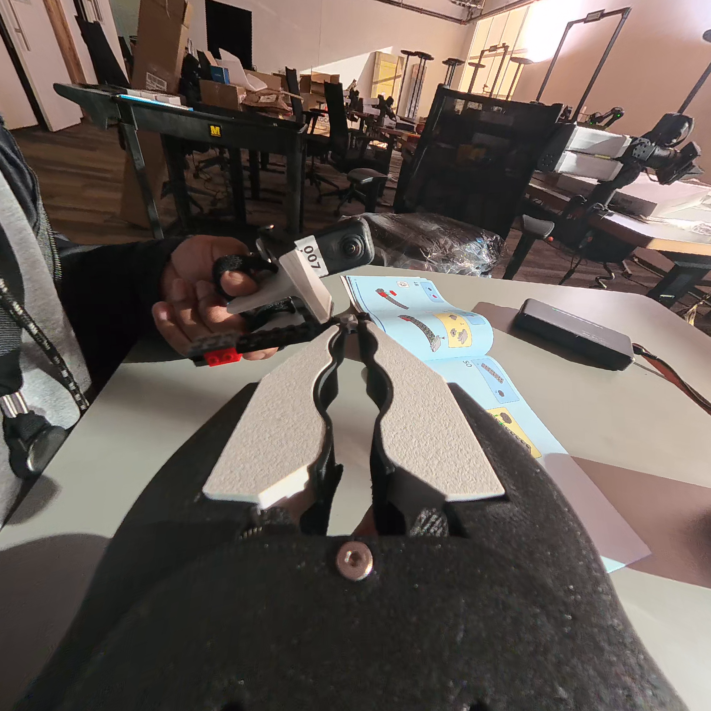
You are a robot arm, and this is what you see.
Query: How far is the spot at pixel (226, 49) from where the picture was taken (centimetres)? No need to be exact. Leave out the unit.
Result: 281
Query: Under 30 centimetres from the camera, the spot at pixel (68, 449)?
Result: yes
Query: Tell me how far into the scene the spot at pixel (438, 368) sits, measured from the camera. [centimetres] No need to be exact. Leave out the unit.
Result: 30
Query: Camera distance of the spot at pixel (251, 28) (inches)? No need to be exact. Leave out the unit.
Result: 109
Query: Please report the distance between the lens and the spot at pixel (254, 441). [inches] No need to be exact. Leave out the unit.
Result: 3
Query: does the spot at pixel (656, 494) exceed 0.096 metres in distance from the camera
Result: yes
